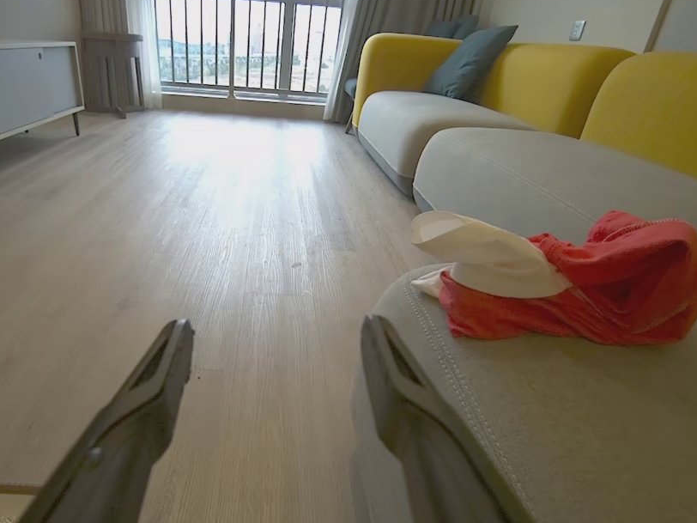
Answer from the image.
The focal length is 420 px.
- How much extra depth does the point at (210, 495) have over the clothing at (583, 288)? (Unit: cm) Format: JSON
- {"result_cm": 20.1}
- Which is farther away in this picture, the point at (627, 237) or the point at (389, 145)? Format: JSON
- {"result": "point at (389, 145)"}
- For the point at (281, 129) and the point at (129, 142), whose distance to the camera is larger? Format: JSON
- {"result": "point at (281, 129)"}
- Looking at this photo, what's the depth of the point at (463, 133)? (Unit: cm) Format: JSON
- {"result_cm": 149.0}
